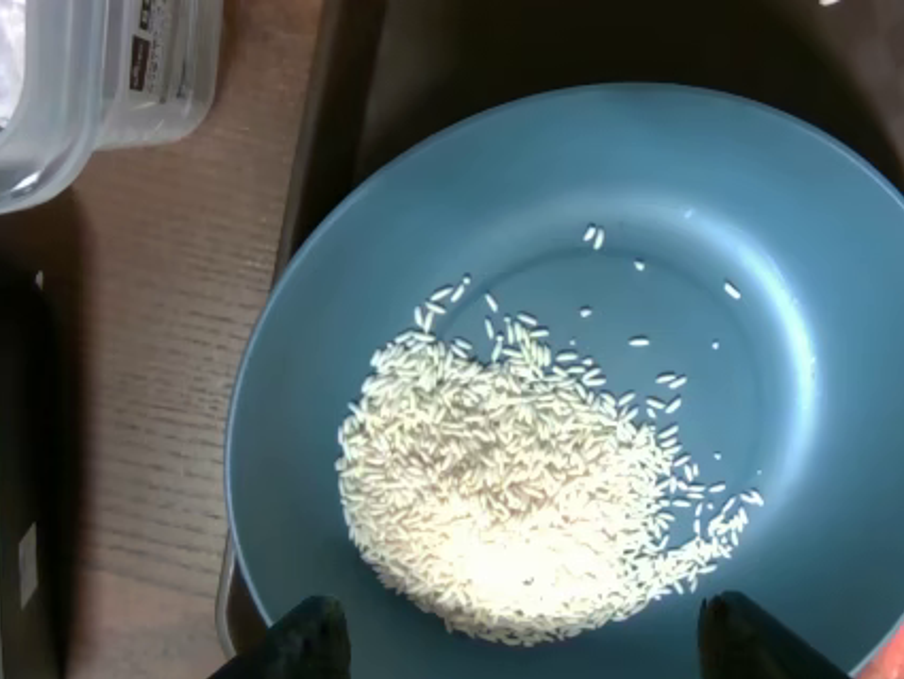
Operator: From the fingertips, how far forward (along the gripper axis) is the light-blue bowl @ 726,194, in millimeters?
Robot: Something like 123 mm.
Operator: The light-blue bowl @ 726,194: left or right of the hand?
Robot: Right, judging by the image.
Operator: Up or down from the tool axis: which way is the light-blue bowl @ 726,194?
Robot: Move the gripper up.
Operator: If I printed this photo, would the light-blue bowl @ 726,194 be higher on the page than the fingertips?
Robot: Yes.
